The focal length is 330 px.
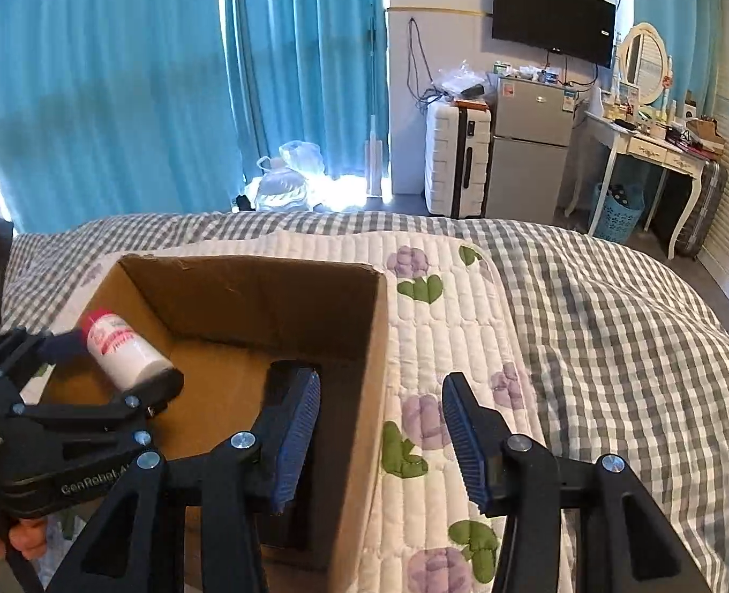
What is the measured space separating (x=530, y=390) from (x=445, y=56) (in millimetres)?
1826

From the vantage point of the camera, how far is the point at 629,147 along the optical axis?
3.576ft

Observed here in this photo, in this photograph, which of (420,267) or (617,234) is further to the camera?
(617,234)

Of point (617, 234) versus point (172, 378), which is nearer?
point (172, 378)

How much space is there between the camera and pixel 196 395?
258mm

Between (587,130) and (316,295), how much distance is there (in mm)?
1928

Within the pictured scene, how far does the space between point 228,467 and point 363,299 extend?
14.8 cm

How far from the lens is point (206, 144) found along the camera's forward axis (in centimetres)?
151.4

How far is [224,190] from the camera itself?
175.9 centimetres

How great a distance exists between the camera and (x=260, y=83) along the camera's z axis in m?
1.681

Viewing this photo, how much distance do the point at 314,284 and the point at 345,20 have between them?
77.62 inches

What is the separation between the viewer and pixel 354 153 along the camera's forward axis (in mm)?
1967

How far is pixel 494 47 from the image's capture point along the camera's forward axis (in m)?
1.303

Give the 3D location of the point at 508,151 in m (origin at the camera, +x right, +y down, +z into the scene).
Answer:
(0.681, -0.694, 1.364)

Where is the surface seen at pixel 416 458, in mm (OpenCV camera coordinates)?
(37, 119, 220)

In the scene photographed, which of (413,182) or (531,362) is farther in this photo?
(413,182)

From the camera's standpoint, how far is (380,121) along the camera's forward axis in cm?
180.3

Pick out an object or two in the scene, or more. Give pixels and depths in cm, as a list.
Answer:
- quilt [622,319]: 25.0 cm
